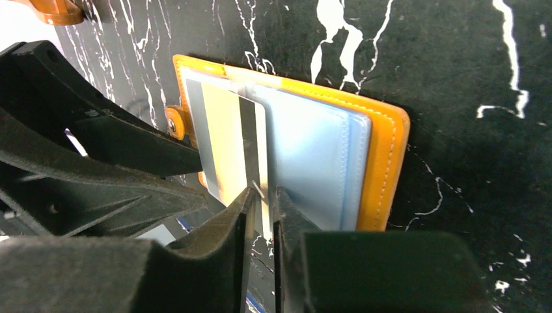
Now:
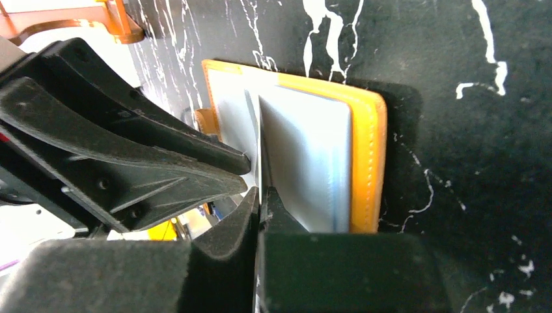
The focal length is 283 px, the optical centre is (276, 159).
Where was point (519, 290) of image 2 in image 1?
[514, 278]
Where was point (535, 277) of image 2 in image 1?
[531, 267]
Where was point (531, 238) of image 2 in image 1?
[531, 236]
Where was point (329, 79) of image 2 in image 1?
[339, 89]
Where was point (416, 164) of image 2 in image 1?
[428, 172]
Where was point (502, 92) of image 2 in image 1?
[521, 116]
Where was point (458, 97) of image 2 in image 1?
[478, 116]
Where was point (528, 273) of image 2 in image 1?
[524, 264]
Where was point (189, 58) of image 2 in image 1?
[152, 50]
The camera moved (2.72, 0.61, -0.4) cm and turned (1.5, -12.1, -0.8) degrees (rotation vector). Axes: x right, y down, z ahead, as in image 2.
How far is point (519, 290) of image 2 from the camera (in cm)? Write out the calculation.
Same point in image 1: (514, 278)
Lens distortion: small
Corrected for the turn = (514, 278) rotated by (-1.5, 12.1, 0.8) degrees = (643, 323)
Parallax in x = 643 − 519 = 124 px
Pixels from centre = 643 − 276 = 367 px
Depth = (focal length × move right − pixels from centre × move ahead) ÷ parallax = (283 × 2.72 − 367 × (-0.4)) ÷ 124 = (769.76 − (-146.8)) ÷ 124 = 916.56 ÷ 124 = 7.4 cm
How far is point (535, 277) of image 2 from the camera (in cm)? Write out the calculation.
Same point in image 1: (531, 267)
Lens distortion: small
Corrected for the turn = (531, 267) rotated by (-1.5, 12.1, 0.8) degrees = (670, 311)
Parallax in x = 670 − 535 = 135 px
Pixels from centre = 670 − 276 = 394 px
Depth = (focal length × move right − pixels from centre × move ahead) ÷ parallax = (283 × 2.72 − 394 × (-0.4)) ÷ 135 = (769.76 − (-157.6)) ÷ 135 = 927.36 ÷ 135 = 6.9 cm
